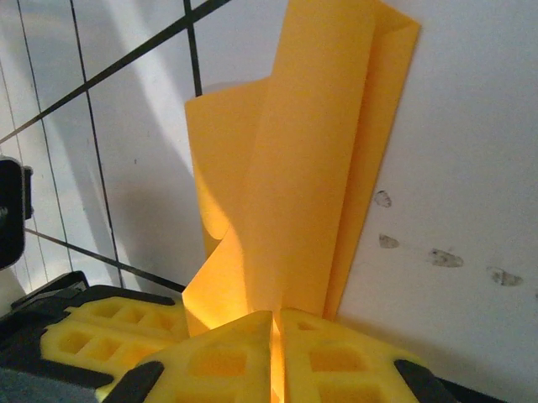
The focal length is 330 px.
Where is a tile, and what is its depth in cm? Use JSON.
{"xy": [139, 113], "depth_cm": 14.2}
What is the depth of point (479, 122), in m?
0.06
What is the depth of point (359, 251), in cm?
8.0
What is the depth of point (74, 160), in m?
0.21
